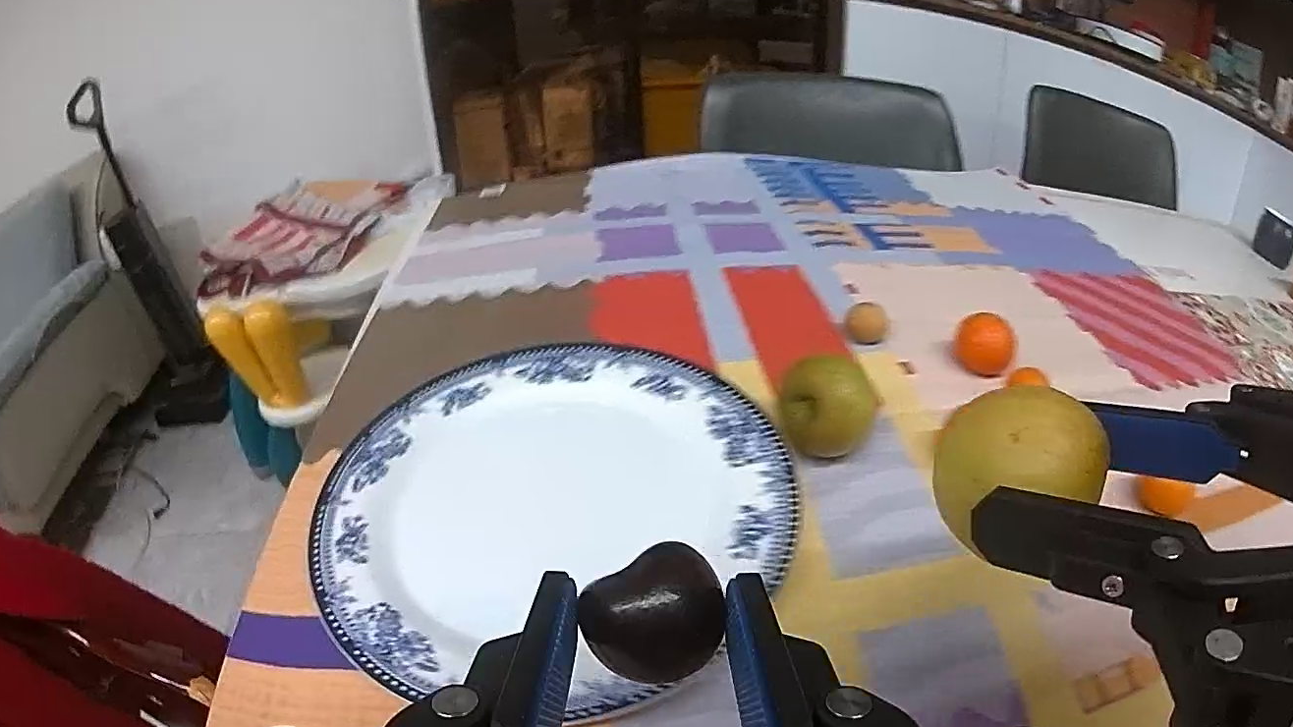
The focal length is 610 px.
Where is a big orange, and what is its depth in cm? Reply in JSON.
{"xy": [982, 343], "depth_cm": 31.4}
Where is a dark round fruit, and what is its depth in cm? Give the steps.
Position in the image: (654, 618)
Endpoints: (595, 656), (718, 583)
Size in pixels = sqrt((718 - 595)**2 + (656 - 583)**2) = 143 px
Actual size ~ 2.9 cm
Depth = focal length * actual size / size in pixels = 610 * 2.9 / 143 = 12.4 cm
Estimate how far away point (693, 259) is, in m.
0.449
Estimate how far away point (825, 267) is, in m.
0.434
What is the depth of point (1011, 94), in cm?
99.2
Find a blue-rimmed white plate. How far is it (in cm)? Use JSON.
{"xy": [518, 467], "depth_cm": 28.1}
